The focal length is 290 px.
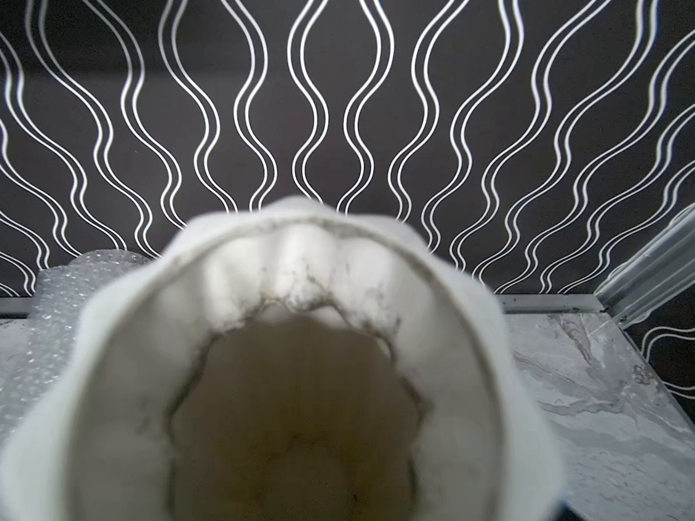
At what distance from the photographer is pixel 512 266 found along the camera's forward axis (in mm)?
355

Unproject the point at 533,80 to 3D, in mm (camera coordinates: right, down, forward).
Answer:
(128, -117, 217)

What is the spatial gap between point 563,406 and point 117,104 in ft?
1.444

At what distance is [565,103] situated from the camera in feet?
0.756

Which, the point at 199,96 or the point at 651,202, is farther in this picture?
the point at 651,202

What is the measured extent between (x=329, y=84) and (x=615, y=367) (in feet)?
1.210

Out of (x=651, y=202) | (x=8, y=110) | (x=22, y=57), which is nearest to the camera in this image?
(x=22, y=57)

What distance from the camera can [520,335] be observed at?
0.333 meters

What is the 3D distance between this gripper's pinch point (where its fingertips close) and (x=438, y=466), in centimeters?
4.2

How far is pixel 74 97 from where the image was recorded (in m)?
0.189

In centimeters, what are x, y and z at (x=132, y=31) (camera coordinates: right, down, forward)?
(-13.6, -13.5, 16.8)

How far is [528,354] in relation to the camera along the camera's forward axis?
1.050ft

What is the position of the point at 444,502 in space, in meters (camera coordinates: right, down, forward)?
(0.020, 0.047, 0.064)

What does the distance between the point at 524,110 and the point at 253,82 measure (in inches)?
7.85

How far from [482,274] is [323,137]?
243mm

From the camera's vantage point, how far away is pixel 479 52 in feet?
0.655

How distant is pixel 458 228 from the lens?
0.308 m

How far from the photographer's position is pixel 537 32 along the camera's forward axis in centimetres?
19.6

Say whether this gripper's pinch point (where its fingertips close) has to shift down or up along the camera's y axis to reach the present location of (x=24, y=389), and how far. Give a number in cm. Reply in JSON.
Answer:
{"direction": "down", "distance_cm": 3.0}

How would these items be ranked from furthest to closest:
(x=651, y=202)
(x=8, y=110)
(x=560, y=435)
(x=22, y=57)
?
(x=651, y=202)
(x=560, y=435)
(x=8, y=110)
(x=22, y=57)

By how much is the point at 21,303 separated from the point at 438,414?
0.446m

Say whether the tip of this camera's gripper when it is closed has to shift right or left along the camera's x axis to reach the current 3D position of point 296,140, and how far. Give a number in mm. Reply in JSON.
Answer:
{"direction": "left", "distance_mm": 32}

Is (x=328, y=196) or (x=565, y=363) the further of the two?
(x=565, y=363)

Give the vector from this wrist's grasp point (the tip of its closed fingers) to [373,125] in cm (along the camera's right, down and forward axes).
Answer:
(2.9, -14.6, 13.0)

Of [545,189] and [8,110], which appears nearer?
[8,110]

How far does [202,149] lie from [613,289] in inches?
18.82

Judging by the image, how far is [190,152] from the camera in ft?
0.742
